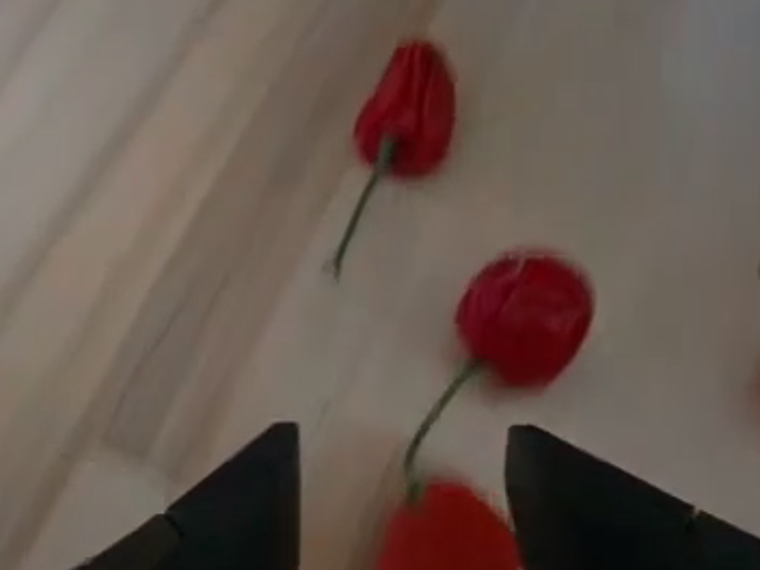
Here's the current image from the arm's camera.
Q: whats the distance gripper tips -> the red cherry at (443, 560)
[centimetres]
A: 2.0 cm
